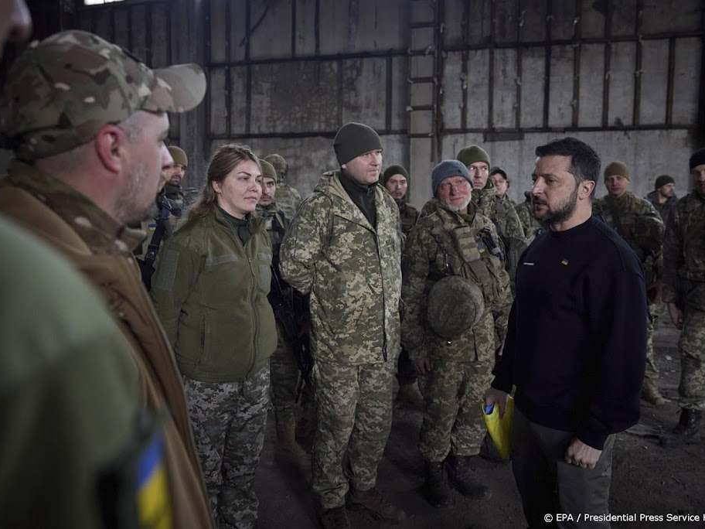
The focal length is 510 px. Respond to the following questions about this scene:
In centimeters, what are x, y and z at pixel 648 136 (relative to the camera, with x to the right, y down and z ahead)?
(560, -242, 967)

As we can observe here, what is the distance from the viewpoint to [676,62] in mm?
9427

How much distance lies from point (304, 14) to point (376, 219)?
934 cm

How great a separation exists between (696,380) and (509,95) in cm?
735

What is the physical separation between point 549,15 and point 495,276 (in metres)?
8.32

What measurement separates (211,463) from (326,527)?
901mm

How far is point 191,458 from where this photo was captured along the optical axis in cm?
110

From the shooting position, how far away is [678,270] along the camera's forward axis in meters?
4.54

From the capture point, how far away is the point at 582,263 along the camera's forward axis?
7.06 ft

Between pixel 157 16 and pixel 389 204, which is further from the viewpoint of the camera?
pixel 157 16

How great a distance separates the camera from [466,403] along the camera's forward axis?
365cm

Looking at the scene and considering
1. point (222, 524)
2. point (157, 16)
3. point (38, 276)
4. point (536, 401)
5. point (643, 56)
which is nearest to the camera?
point (38, 276)

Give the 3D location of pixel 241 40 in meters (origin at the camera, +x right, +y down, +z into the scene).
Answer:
(-2.47, -4.98, 11.39)

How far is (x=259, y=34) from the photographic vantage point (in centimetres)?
1126

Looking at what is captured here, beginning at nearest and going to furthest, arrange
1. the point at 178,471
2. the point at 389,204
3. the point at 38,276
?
the point at 38,276
the point at 178,471
the point at 389,204

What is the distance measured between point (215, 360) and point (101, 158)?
1685mm

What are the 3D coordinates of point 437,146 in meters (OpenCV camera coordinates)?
(1.74, -2.42, 10.50)

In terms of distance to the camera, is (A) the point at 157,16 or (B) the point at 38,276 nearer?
(B) the point at 38,276

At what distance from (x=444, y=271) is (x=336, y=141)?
3.94ft

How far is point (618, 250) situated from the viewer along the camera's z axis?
212 centimetres

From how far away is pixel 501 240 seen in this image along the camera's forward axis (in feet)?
14.2

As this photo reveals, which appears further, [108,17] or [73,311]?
[108,17]

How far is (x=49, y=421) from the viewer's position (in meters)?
0.39
